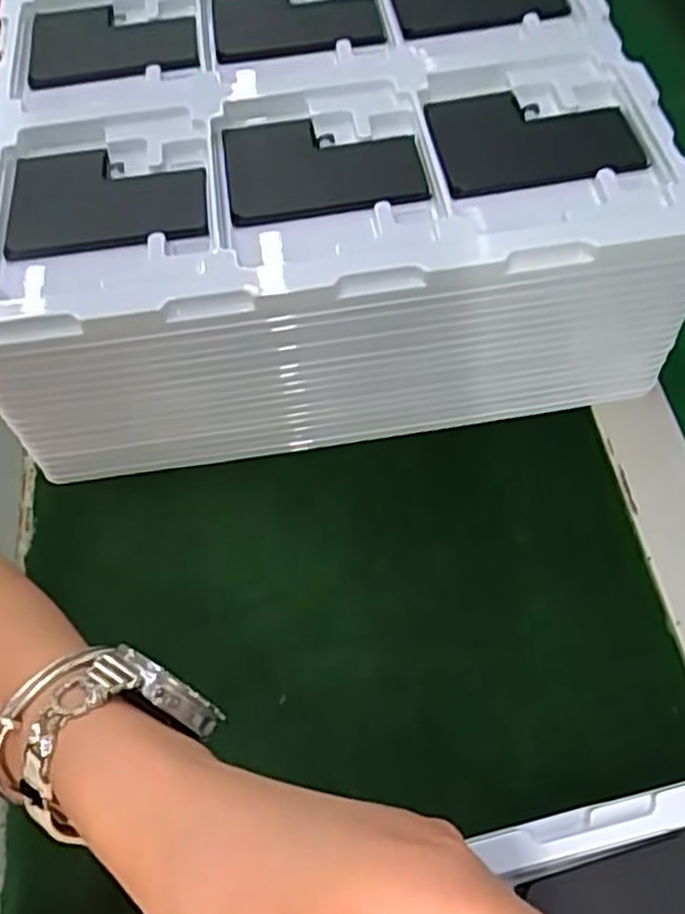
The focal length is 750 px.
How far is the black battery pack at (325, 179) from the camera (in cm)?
35.2
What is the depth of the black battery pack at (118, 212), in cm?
34.5
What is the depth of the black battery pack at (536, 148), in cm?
35.3
